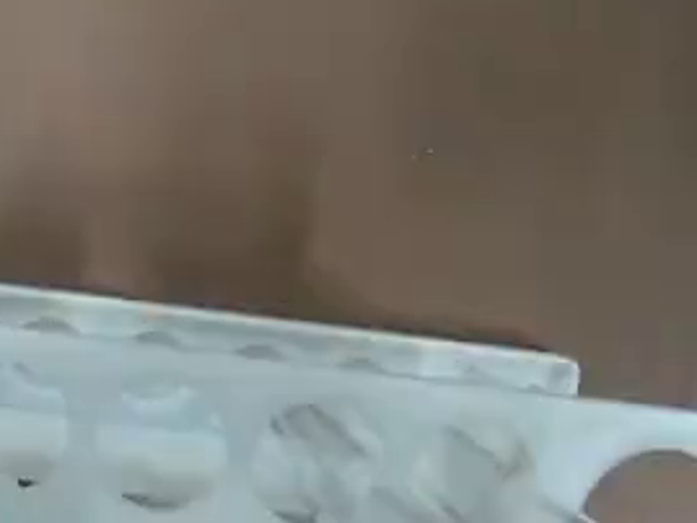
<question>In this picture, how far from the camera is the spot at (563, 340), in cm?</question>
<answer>Roughly 29.5 cm.</answer>
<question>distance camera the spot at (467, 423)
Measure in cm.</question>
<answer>Roughly 18.8 cm.</answer>
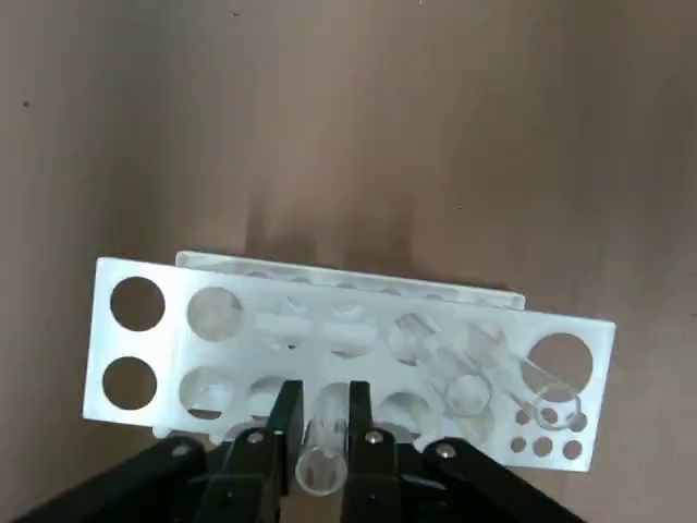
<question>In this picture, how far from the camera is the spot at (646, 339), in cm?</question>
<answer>Roughly 28.6 cm.</answer>
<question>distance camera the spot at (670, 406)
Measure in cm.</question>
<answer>Roughly 29.0 cm.</answer>
